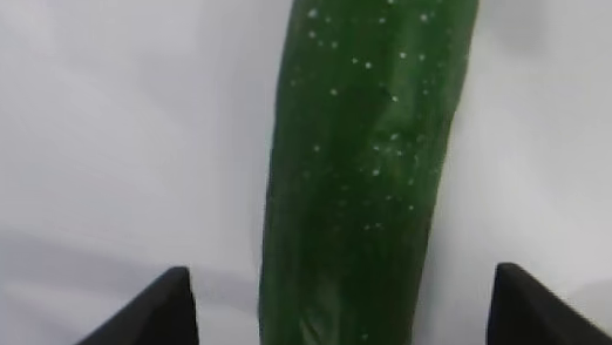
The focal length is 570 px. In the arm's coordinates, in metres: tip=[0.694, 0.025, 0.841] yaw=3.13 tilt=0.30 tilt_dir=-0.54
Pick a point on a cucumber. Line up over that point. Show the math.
Cucumber: pixel (366, 194)
Where the gripper would land: (357, 270)
Gap right in the image ≈ 0.001 m
Gap up in the image ≈ 0.019 m
Image right, in the arm's axes = (cos(yaw), sin(yaw)) = (cos(3.13), sin(3.13)) = (-1.000, 0.012)
Image up, in the arm's axes = (-sin(yaw), cos(yaw)) = (-0.012, -1.000)
Move = gap right * image right + gap up * image up = 0.001 * (-1.000, 0.012) + 0.019 * (-0.012, -1.000) = (-0.001, -0.019) m
New position = tip + move = (0.694, 0.025) + (-0.001, -0.019) = (0.693, 0.006) m
Distance to move = sqrt((-0.001)^2 + (-0.019)^2) = 0.019 m
Lined up before moving (within 0.02 m)? 0.019 < 0.02, so yes
